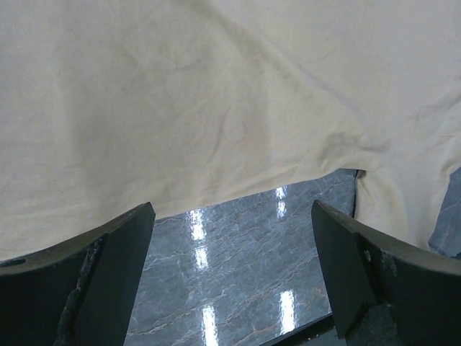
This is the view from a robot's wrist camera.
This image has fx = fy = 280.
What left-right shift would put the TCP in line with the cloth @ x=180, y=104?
4.0 cm to the left
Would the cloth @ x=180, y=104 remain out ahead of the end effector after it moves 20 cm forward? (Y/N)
N
